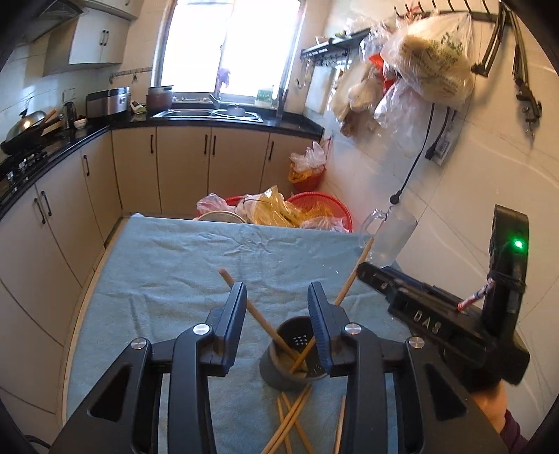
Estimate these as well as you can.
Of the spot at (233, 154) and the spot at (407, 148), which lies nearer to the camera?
spot at (407, 148)
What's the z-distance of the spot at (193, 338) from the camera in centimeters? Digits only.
7.1
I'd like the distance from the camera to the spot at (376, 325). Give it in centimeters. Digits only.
36.5
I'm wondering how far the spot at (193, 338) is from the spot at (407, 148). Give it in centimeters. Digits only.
72.2
